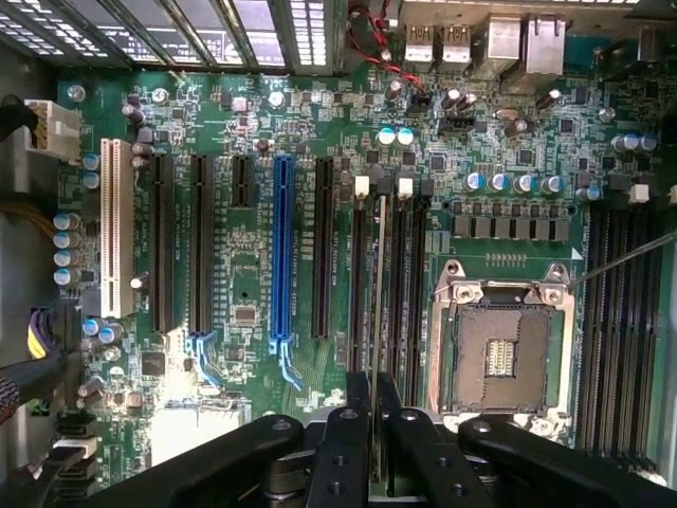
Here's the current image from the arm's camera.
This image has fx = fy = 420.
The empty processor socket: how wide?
around 4.8 cm
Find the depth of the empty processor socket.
around 21.8 cm
